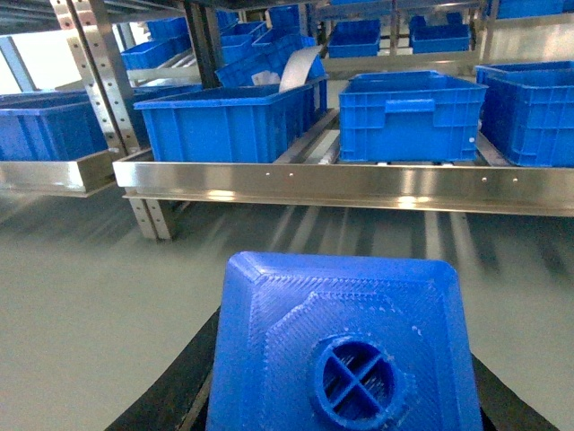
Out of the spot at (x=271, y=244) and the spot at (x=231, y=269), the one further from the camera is the spot at (x=271, y=244).
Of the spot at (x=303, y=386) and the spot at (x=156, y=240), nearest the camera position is the spot at (x=303, y=386).
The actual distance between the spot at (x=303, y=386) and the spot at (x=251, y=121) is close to 0.836 metres.
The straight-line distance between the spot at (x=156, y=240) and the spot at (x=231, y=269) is 1.379 metres.
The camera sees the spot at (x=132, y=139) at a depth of 1.105 metres.
